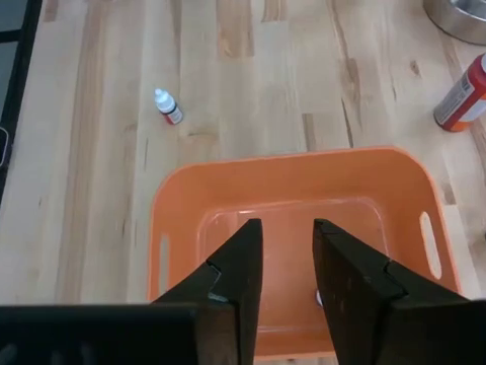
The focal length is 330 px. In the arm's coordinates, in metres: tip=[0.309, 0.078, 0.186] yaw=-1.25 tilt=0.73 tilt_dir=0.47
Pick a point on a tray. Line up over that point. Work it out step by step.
Tray: pixel (290, 188)
Where the gripper would land: (303, 281)
Offset right in the image ≈ -0.009 m
Offset up in the image ≈ 0.076 m
Image right, in the arm's axes = (cos(yaw), sin(yaw)) = (cos(-1.25), sin(-1.25)) = (0.315, -0.949)
Image up, in the arm's axes = (-sin(yaw), cos(yaw)) = (0.949, 0.315)
Move = offset right × image right + offset up × image up = -0.009 × (0.315, -0.949) + 0.076 × (0.949, 0.315) = (0.069, 0.032) m
New position = tip + move = (0.309, 0.078) + (0.069, 0.032) = (0.378, 0.110) m
Distance to move = √(0.069² + 0.032²) = 0.076 m
Lined up to begin with (within 0.02 m)? 0.076 ≥ 0.02, so no
